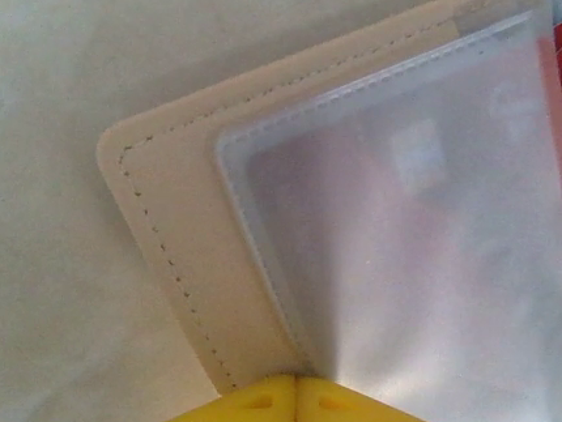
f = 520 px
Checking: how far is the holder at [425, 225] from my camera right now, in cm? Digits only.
8.9
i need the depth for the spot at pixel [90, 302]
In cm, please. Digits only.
8.3
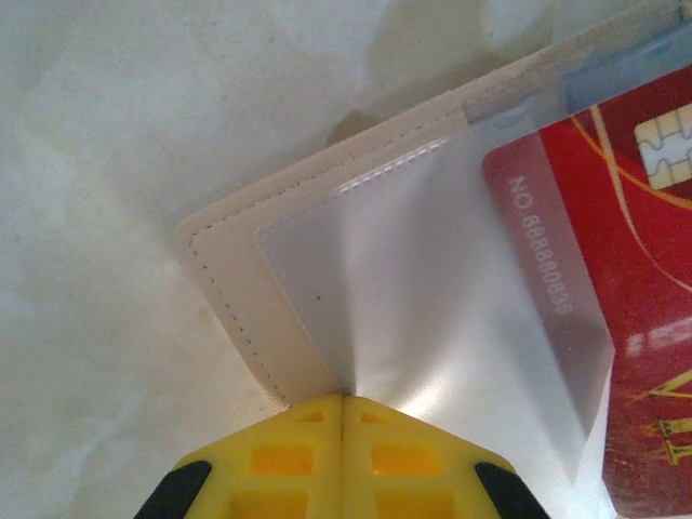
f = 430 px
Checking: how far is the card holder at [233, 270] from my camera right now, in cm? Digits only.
8.6
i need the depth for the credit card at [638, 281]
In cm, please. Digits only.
9.1
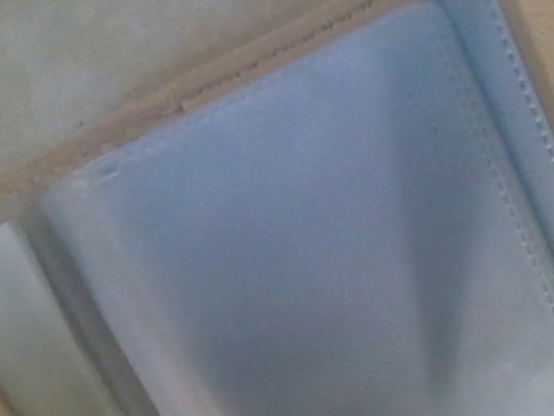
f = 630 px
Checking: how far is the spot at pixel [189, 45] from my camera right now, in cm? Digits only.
9.5
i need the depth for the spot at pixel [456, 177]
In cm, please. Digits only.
9.9
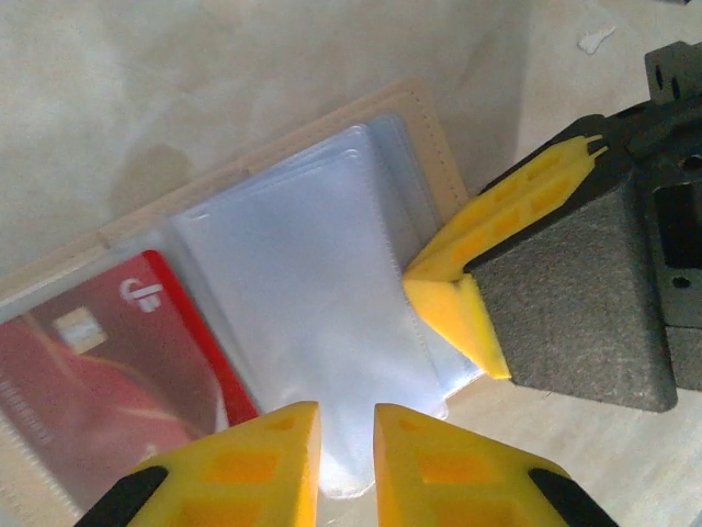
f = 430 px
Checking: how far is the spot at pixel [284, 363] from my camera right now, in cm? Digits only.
13.7
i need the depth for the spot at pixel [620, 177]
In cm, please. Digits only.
8.0
